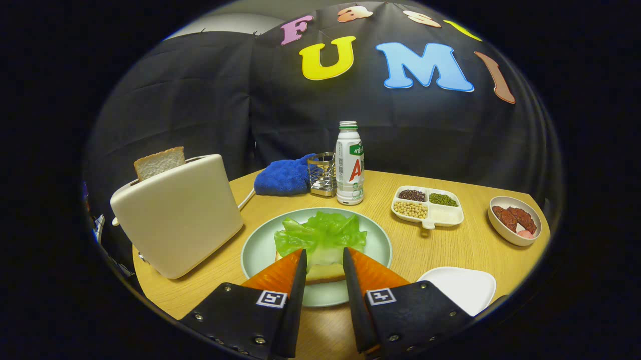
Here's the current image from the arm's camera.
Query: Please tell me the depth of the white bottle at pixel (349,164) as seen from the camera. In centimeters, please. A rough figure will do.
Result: 33 centimeters
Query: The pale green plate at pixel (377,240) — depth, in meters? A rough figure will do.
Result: 0.21 meters
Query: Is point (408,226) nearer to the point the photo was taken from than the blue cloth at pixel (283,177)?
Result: yes
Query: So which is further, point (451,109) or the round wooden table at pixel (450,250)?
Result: point (451,109)
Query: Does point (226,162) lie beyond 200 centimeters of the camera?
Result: no
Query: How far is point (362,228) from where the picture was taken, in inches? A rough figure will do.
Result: 10 inches
